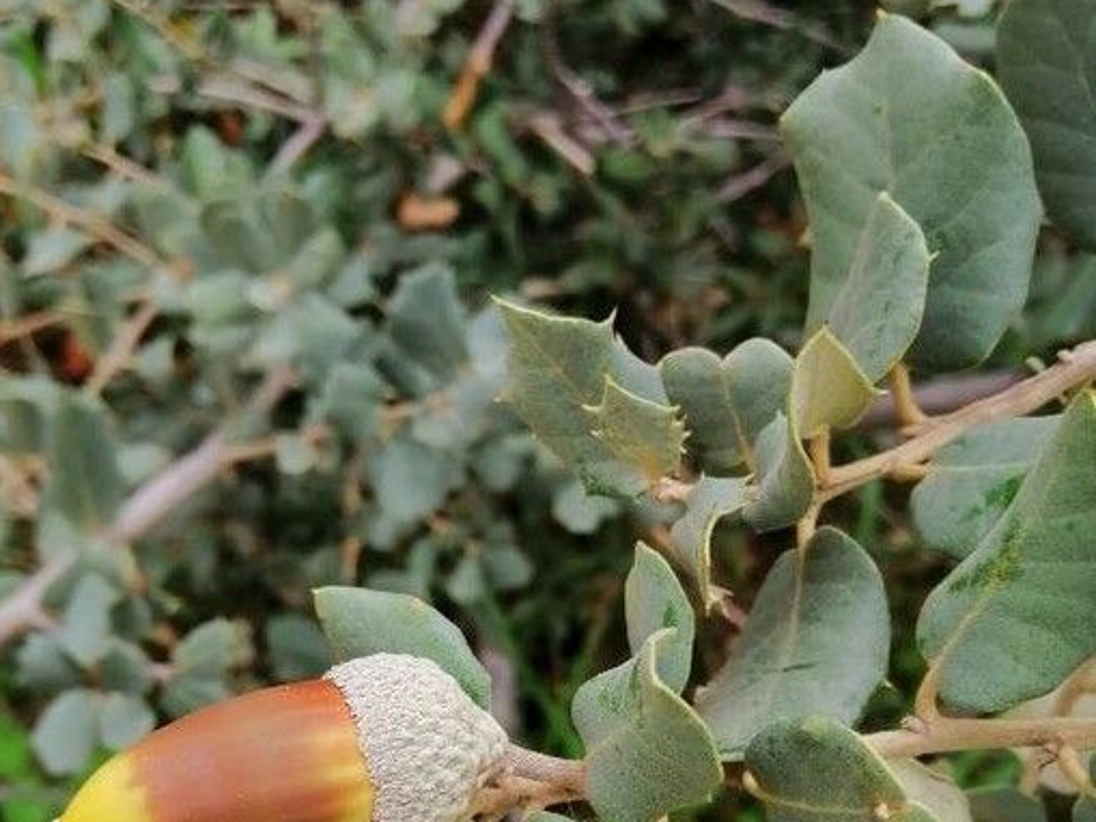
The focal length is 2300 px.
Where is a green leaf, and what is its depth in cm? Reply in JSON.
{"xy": [929, 175], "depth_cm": 20.0}
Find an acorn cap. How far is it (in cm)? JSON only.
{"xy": [416, 745], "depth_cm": 18.5}
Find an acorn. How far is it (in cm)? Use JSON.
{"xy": [287, 775], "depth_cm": 18.5}
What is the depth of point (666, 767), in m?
0.17
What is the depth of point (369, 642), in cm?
20.1
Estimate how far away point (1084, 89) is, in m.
0.21
